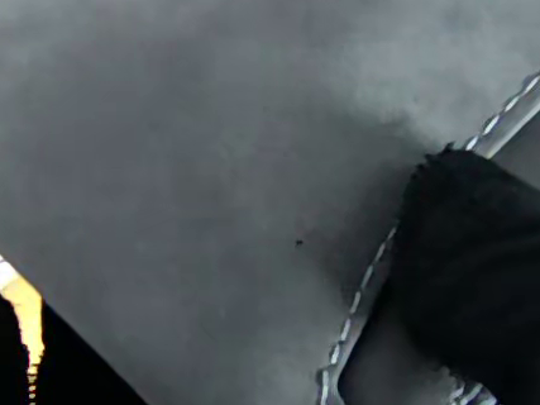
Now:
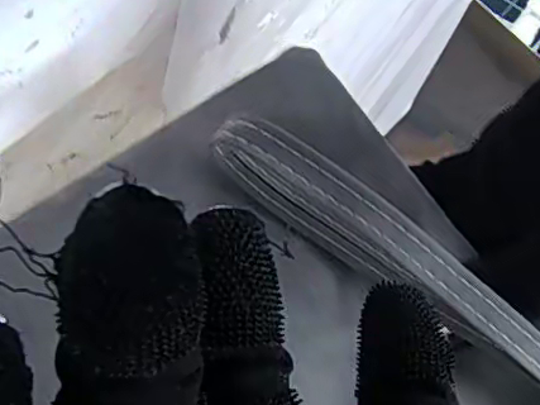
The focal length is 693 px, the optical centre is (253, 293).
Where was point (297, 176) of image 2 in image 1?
out of view
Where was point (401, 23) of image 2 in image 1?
out of view
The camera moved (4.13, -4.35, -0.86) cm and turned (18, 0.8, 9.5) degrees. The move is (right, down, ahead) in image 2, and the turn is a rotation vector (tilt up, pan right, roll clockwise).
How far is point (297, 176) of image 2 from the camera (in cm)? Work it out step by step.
In image 1: out of view, so can't triangulate
Estimated depth ≈ 18.9 cm
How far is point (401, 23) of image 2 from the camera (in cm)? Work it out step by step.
In image 1: out of view, so can't triangulate
Estimated depth ≈ 56.3 cm
